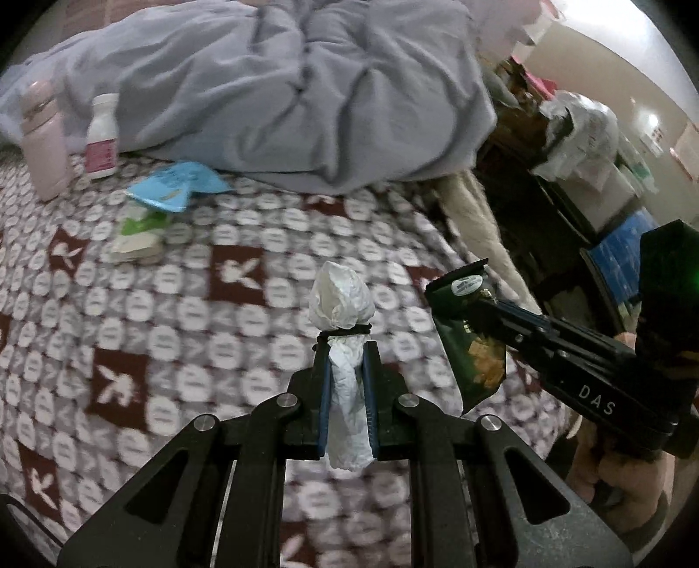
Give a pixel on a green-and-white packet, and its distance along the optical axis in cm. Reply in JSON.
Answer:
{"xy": [140, 236], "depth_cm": 18.6}

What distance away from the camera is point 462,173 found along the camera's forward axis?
0.332 meters

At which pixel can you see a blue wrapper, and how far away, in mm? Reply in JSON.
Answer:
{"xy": [175, 186], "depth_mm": 199}

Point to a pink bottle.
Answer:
[44,140]

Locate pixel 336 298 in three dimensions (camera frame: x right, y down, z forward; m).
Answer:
(-0.004, 0.006, 0.116)

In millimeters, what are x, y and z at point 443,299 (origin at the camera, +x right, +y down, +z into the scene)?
(58, 9, 153)

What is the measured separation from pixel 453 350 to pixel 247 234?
0.204m

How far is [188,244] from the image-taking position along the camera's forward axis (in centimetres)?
21.6

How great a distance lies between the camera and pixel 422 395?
19.4 cm

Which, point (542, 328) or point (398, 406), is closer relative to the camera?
point (398, 406)

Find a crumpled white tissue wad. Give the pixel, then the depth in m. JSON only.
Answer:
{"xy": [341, 297], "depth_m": 0.115}

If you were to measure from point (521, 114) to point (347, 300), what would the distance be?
1.345 metres

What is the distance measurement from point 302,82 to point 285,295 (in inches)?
8.66

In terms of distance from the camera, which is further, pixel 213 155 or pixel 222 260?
pixel 213 155

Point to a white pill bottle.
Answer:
(103, 136)

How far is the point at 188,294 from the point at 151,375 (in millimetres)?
72

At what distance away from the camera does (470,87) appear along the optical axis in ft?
0.761

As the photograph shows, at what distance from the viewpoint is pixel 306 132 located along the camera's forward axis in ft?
0.801

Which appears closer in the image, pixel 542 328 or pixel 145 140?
pixel 542 328

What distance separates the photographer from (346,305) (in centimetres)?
11.5

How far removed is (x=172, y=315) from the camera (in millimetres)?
177

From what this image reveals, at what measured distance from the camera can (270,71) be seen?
0.198 meters

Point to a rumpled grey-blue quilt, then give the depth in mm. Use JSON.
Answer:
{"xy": [284, 88], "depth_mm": 214}
